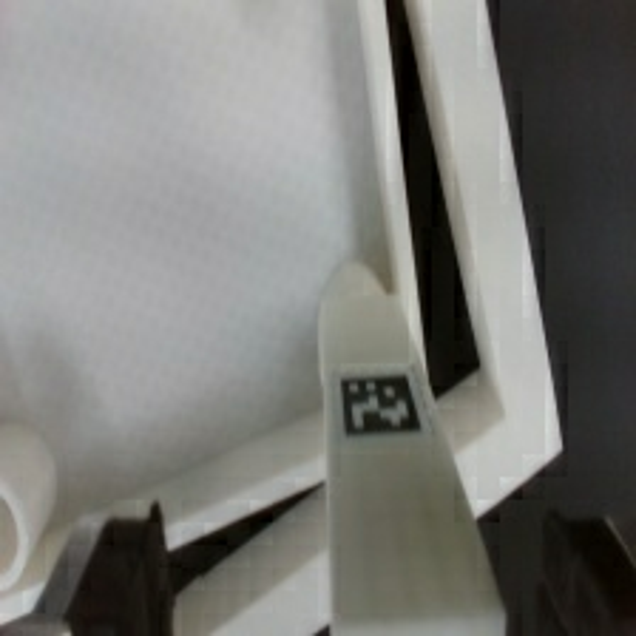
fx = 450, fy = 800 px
Operator: How far is the surface at (245, 49) from the surface at (509, 458), in cm? A rough figure will do. Say it as you would aloud.
Robot: fifteen centimetres
Operator: Depth of the surface at (245, 49) from the viewer, in cm? A rough figure will do. Say it as you would aloud.
Robot: eighteen centimetres
Operator: Tell me the distance from the viewpoint to the surface at (12, 574). Measure in cm. A rough figure will do. Say it as you would aloud.
Robot: twenty centimetres
Operator: For the log: distance between the surface at (203, 393) and the surface at (12, 574), in cm? A rough figure will do. Say it as you would aloud.
Robot: nine centimetres
Operator: If you measured straight from the surface at (92, 438) to the surface at (401, 163) with a ruler, what would you get, in cm? A rough figure will do. Say it as you would aloud.
Robot: sixteen centimetres
